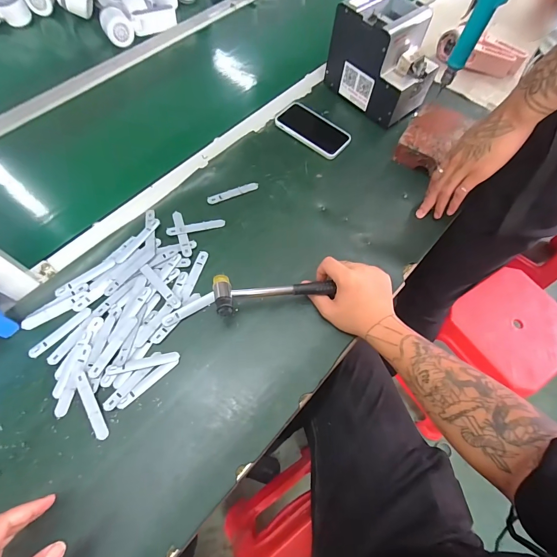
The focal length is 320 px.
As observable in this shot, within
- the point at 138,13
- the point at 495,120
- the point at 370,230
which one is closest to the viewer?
the point at 495,120

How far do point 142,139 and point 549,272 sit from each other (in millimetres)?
1445

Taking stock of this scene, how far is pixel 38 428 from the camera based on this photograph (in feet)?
1.30

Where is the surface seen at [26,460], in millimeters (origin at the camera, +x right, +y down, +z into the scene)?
(-313, 229, 378)

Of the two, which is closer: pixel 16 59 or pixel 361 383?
pixel 361 383

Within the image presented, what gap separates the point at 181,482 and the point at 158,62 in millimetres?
1032

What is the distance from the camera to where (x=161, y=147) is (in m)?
1.08

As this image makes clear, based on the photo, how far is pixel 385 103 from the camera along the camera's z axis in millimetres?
653

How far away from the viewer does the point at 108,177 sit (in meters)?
0.97

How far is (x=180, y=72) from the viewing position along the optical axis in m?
0.99

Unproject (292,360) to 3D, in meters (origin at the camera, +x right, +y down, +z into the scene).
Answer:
(0.020, 0.122, 0.444)

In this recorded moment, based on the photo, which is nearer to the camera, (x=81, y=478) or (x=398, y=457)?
(x=81, y=478)

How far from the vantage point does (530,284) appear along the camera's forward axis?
2.686ft

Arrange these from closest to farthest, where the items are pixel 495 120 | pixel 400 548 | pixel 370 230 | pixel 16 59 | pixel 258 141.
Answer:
pixel 400 548 < pixel 495 120 < pixel 370 230 < pixel 258 141 < pixel 16 59

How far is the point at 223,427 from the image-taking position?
1.317 ft

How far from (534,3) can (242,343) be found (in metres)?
1.06

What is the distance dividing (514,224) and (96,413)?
0.68m

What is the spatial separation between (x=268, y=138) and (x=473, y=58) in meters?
0.53

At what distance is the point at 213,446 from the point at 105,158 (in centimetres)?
87.4

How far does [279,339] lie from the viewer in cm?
46.0

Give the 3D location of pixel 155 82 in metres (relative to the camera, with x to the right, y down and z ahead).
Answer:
(-0.343, -0.538, 0.965)

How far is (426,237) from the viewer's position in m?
0.57
